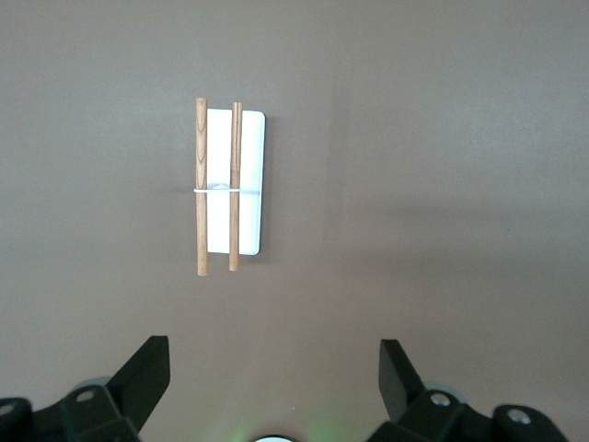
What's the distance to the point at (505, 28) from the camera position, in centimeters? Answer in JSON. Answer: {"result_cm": 54.9}
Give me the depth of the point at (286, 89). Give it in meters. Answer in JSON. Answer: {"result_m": 0.578}
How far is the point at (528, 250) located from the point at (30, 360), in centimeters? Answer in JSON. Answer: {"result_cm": 93.9}
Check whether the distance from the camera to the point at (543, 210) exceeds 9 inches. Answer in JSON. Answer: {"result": true}
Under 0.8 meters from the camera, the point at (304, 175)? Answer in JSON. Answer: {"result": true}
